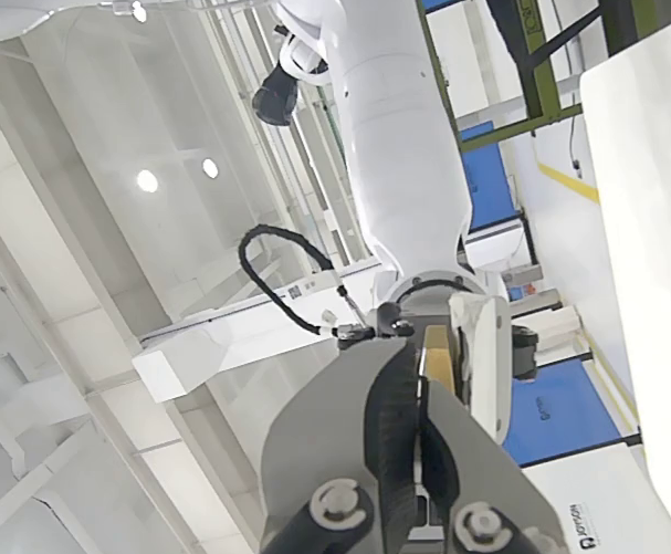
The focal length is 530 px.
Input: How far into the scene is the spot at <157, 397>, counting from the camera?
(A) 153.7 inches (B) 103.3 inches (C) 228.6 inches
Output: (A)
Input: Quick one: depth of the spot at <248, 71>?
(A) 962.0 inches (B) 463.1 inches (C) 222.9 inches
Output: (C)
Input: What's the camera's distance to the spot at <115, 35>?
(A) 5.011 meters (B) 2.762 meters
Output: (A)
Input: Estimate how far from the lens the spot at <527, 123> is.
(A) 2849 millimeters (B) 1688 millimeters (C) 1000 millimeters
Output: (B)
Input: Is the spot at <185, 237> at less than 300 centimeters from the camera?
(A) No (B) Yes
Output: (A)
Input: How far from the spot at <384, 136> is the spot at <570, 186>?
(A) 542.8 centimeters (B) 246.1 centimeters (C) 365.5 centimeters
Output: (C)
